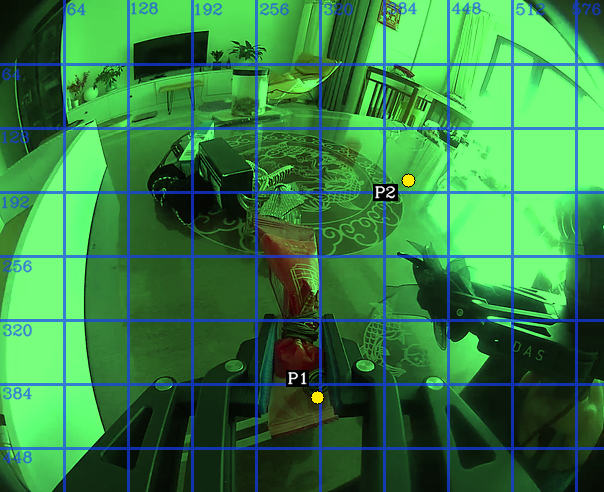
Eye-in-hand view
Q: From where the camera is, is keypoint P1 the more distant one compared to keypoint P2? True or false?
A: False.
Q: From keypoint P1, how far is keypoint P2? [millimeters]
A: 433 millimetres.
